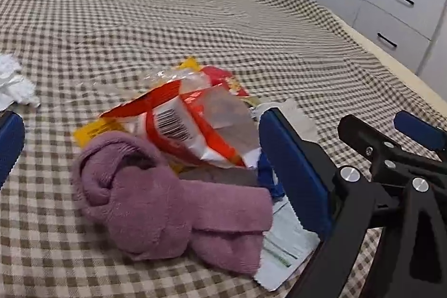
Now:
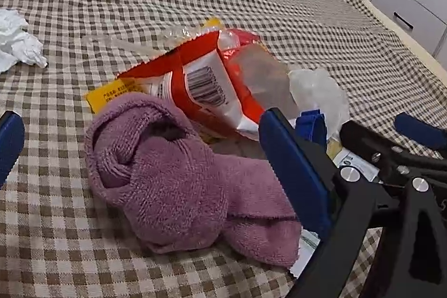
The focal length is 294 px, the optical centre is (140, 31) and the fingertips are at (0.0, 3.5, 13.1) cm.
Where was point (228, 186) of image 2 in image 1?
[193, 206]
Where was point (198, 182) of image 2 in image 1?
[166, 202]
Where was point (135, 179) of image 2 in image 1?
[113, 199]
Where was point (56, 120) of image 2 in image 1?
[49, 153]
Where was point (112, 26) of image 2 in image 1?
[97, 67]
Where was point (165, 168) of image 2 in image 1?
[137, 191]
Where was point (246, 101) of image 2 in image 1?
[209, 135]
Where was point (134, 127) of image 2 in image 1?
[112, 158]
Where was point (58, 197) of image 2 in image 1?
[53, 216]
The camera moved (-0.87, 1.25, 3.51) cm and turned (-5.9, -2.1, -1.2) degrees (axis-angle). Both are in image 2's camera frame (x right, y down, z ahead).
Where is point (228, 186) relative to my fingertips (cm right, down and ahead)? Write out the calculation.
Same point in image 1: (193, 206)
Lens distortion: too large to triangulate
Depth ≈ 12.7 cm
Right of the camera ≈ 4.4 cm
Down from the camera ≈ 7.7 cm
Offset = (right, down, depth) - fingertips = (4.4, 7.7, 12.7) - (0.0, 3.5, 13.1) = (4.4, 4.2, -0.4) cm
Between the fingers? no
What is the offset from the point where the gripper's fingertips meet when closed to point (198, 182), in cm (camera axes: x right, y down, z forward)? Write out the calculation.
Same point in image 1: (166, 202)
Lens distortion: too large to triangulate
Depth ≈ 11.8 cm
Right of the camera ≈ 2.6 cm
Down from the camera ≈ 6.8 cm
Offset = (right, down, depth) - fingertips = (2.6, 6.8, 11.8) - (0.0, 3.5, 13.1) = (2.6, 3.3, -1.3) cm
Between the fingers? no
